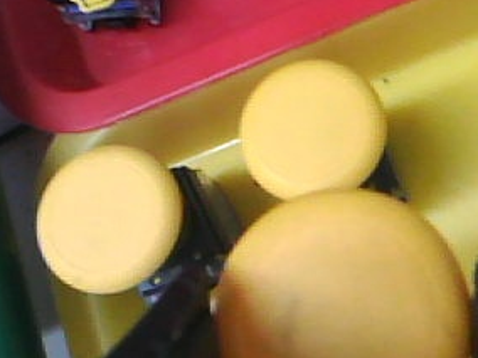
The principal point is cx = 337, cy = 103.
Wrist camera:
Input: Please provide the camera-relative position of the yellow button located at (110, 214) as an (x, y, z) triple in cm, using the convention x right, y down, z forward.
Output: -5.8, 2.8, 21.2
